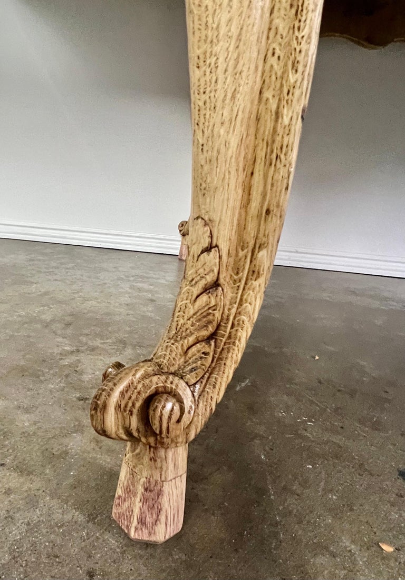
- will need to grip the tapered wooden foot near 151,492, how wide is it
Use m. Reply in plain English.
- The tapered wooden foot near 151,492 measures 0.039 m across.
- What depth would a depth sensor at the camera report for the tapered wooden foot near 151,492? Use m. Reply in plain English.
- Looking through the camera, the tapered wooden foot near 151,492 is about 0.314 m away.
